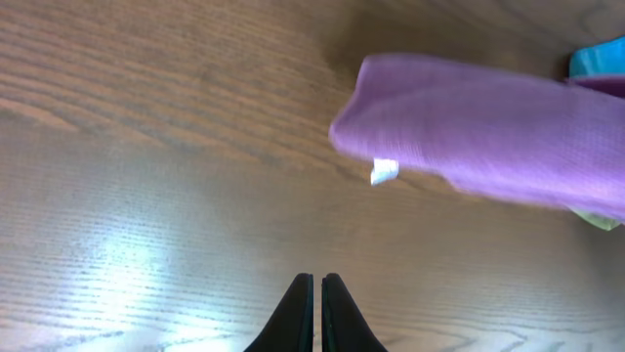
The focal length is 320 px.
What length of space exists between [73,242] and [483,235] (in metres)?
0.449

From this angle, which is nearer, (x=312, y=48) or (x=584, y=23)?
(x=312, y=48)

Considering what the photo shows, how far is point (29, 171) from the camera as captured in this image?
0.882 feet

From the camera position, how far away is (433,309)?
0.393 m

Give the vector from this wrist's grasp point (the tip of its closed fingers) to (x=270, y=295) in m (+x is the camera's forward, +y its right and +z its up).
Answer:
(0.241, -0.046, -0.093)

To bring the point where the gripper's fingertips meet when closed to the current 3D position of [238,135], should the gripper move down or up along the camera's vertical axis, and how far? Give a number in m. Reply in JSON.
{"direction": "up", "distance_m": 0.074}

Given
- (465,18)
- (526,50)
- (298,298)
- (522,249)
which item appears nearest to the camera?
(298,298)

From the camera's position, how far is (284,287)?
0.340 m

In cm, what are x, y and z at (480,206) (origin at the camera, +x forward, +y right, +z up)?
(39.6, 20.8, -3.8)

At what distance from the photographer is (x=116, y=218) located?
0.290 m

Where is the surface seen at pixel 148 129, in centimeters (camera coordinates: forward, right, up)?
(29.0, -15.3, 4.3)

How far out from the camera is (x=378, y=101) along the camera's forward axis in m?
0.232

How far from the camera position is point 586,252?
17.87 inches

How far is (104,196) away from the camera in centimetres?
28.5

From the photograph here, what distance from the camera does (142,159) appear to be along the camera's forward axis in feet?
0.955

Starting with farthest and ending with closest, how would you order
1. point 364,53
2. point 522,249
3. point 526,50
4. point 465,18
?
point 522,249, point 526,50, point 465,18, point 364,53

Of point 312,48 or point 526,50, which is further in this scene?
point 526,50

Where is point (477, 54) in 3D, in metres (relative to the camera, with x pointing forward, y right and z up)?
(0.373, 0.192, 0.145)

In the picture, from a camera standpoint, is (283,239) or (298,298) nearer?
(298,298)

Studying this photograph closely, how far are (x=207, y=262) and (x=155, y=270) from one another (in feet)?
0.157

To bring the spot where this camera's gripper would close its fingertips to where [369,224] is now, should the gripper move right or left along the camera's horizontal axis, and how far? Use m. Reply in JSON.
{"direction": "right", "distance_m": 0.062}

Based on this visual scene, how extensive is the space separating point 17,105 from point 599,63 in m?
0.642

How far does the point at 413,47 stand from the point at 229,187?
0.822 feet

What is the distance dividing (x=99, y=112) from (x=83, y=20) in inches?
3.09

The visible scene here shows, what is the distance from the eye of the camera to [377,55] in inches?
13.41

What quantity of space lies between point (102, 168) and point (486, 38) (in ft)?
1.431

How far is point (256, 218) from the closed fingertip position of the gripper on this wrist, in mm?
237
